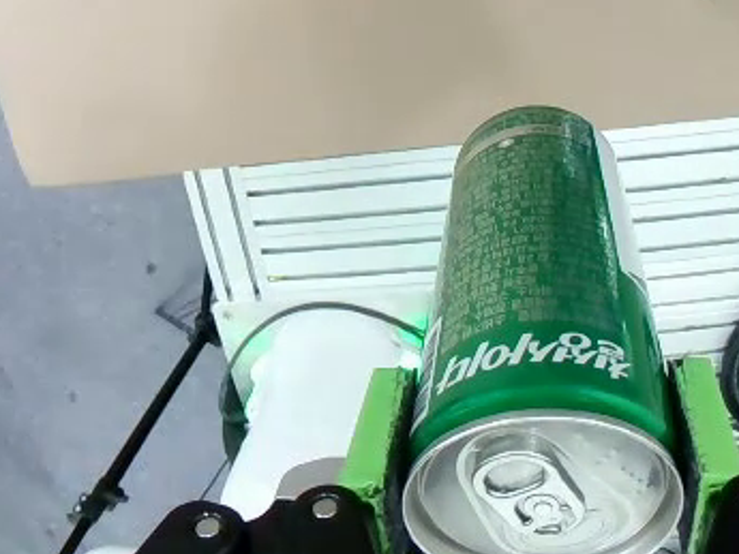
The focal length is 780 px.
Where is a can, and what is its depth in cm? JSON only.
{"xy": [545, 482], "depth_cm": 11.7}
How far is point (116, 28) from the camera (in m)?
0.511
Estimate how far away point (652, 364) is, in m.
0.130
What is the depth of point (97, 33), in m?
0.514
